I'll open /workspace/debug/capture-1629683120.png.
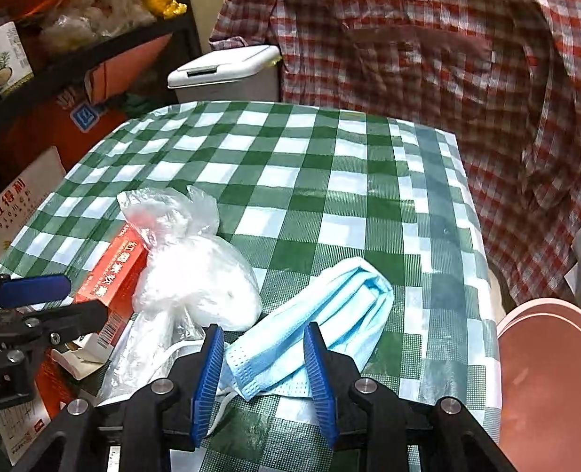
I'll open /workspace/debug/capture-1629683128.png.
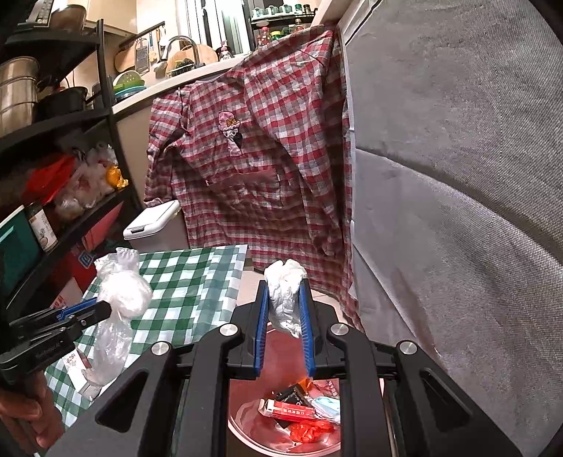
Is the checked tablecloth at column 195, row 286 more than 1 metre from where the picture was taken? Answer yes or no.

No

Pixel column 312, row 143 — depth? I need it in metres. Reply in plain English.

Roughly 0.423 metres from the viewpoint.

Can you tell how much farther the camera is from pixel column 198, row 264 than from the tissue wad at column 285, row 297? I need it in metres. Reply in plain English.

By about 0.387 metres.

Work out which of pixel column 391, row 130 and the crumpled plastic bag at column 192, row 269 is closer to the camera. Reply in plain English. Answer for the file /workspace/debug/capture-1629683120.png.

The crumpled plastic bag at column 192, row 269 is the nearer one.

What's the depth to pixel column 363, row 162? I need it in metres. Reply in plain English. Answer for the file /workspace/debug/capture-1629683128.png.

0.344 metres or so.

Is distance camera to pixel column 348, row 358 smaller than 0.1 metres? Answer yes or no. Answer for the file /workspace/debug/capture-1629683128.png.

Yes

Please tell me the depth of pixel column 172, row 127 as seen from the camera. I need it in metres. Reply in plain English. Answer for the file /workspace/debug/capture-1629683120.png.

Looks like 0.349 metres.

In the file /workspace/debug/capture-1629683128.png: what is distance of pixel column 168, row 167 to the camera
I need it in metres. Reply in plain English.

Roughly 0.779 metres.

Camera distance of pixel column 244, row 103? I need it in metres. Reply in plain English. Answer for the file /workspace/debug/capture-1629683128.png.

Roughly 0.575 metres.

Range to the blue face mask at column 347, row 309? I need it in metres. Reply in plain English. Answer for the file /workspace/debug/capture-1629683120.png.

Roughly 0.137 metres from the viewpoint.

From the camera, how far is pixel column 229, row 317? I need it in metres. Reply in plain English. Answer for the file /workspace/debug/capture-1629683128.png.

Approximately 0.363 metres.

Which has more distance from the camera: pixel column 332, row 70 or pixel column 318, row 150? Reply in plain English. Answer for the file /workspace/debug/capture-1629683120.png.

Pixel column 332, row 70 is the farther one.

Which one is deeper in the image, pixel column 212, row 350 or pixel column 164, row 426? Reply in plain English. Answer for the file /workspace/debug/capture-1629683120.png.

That's pixel column 212, row 350.

